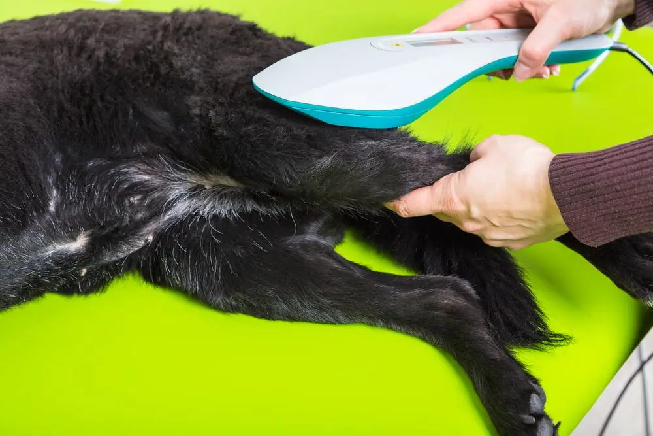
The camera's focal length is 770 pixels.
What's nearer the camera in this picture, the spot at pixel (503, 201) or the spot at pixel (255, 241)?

spot at pixel (503, 201)

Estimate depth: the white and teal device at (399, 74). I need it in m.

0.613

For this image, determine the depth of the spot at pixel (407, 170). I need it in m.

0.629

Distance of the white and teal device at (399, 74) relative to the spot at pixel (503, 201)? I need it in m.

0.131

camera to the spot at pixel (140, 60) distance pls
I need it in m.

0.657

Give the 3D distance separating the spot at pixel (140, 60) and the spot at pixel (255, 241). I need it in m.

0.188

